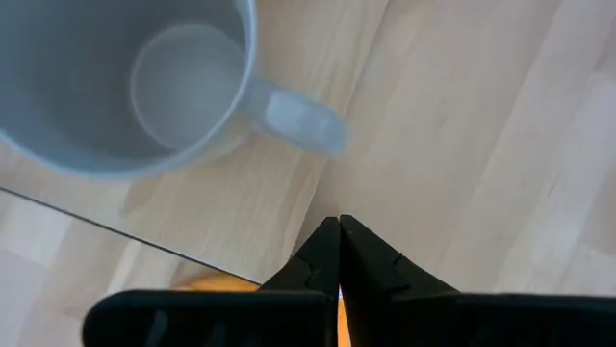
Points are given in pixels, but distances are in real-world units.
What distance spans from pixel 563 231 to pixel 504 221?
0.050m

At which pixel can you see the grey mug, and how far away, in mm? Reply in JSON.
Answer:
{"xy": [135, 82], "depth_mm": 195}

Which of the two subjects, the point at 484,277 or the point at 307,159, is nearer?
the point at 307,159

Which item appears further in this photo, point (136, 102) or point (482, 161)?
point (482, 161)

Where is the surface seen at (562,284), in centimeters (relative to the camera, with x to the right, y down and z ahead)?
(20.8, 8.8, 25.4)

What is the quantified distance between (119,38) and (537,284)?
1.141 feet

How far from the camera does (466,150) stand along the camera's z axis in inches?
9.94

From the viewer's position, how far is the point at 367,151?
0.251 metres

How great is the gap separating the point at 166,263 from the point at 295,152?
14.1cm

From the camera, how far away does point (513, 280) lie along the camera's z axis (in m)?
0.254

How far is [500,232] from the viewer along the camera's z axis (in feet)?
0.832

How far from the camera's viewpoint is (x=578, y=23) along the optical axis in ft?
0.828

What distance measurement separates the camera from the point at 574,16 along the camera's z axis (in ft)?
0.827

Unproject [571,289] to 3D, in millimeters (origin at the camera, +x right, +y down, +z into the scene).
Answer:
(215, 92, 254)

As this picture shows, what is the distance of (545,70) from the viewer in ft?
0.829

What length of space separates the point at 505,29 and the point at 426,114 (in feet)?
0.314

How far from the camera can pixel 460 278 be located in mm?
254
